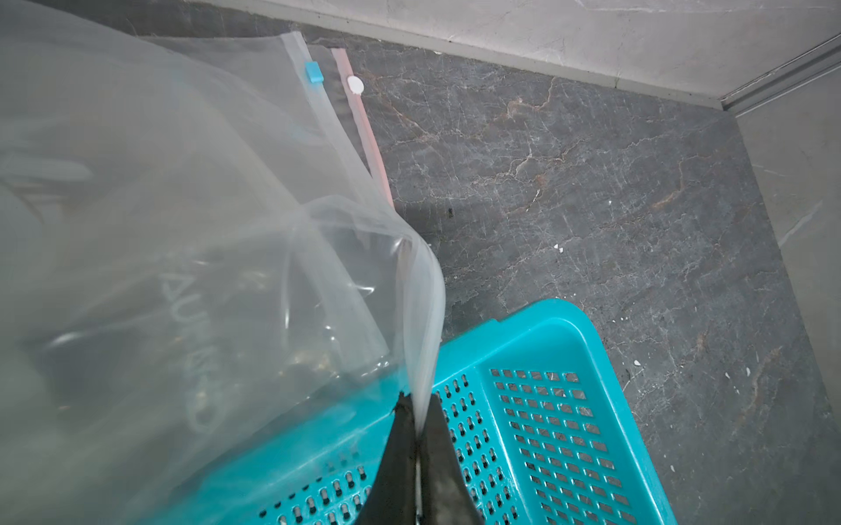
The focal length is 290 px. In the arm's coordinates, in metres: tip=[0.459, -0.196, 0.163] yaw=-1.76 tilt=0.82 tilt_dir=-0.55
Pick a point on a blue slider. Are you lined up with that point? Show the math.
Blue slider: pixel (313, 73)
Spot straight below the gripper: (420, 417)
Error right in the picture ≈ -0.051 m
Error up in the picture ≈ 0.231 m
Picture right, in the arm's axes = (cos(yaw), sin(yaw)) = (cos(-1.76), sin(-1.76)) = (-0.188, -0.982)
Picture up, in the arm's axes = (-sin(yaw), cos(yaw)) = (0.982, -0.188)
Move = error right × picture right + error up × picture up = -0.051 × (-0.188, -0.982) + 0.231 × (0.982, -0.188) = (0.236, 0.007) m
New position = tip + move = (0.459, -0.196) + (0.236, 0.007) = (0.695, -0.189) m
Length of the move = √(0.236² + 0.007²) = 0.236 m
Lined up (within 0.02 m)? 0.236 ≥ 0.02, so no
